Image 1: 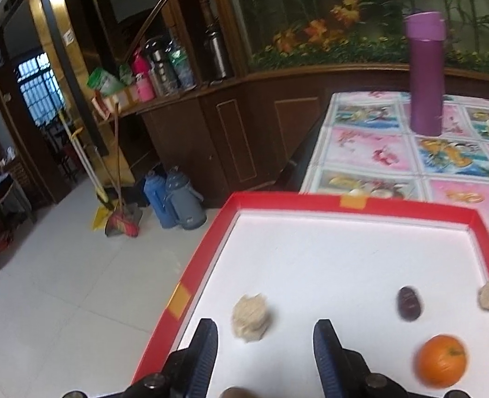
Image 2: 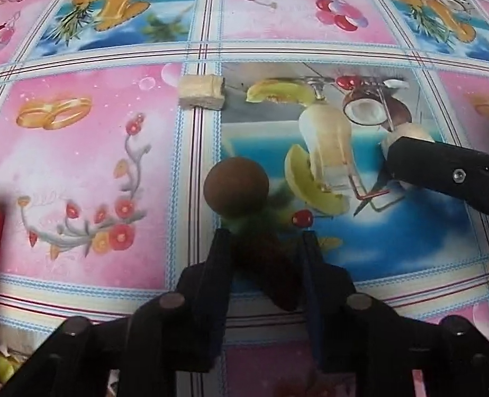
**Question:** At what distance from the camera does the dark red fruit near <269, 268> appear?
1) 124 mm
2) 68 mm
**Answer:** 1

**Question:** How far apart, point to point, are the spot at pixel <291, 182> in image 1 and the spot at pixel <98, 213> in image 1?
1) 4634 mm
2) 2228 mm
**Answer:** 2

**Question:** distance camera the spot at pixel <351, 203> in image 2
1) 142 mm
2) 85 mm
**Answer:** 1

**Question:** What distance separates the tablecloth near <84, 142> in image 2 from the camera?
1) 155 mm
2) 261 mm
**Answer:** 1

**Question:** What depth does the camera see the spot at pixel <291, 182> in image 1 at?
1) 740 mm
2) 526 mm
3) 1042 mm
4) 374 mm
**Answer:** 4

